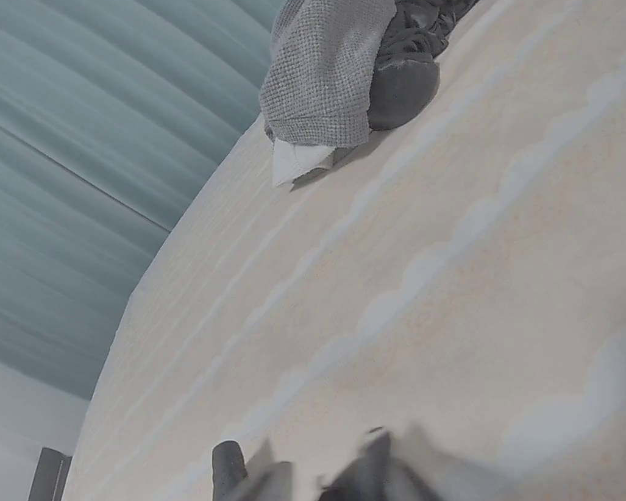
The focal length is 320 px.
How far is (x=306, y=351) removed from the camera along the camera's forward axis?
0.154 metres

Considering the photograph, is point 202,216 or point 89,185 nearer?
point 202,216

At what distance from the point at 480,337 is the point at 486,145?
0.314 ft

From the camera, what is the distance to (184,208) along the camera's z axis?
1.524m

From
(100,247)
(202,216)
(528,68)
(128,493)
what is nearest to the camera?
(528,68)

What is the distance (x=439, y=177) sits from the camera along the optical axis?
0.496ft

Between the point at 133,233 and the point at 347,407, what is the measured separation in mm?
1726

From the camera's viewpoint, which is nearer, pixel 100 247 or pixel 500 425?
pixel 500 425

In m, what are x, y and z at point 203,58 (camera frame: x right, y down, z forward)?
(-0.465, -0.831, 1.238)

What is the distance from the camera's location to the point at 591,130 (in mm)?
96

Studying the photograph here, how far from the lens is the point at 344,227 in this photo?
0.193 meters

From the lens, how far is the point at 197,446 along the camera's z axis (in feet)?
0.605

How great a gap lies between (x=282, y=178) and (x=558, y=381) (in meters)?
0.253

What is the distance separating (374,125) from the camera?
227 mm

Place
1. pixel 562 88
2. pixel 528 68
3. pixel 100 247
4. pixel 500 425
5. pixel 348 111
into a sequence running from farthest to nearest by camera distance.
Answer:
pixel 100 247 → pixel 348 111 → pixel 528 68 → pixel 562 88 → pixel 500 425

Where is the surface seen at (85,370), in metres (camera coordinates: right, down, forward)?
(-1.686, 0.819, 1.913)

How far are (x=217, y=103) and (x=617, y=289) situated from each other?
152.0cm

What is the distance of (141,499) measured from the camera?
0.212 metres

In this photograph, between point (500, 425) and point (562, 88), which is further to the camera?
point (562, 88)

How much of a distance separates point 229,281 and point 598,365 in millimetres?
289

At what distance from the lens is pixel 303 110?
0.693ft

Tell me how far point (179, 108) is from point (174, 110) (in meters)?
0.023

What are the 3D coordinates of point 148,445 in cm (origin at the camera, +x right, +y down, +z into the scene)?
(-16.8, 18.8, 25.8)
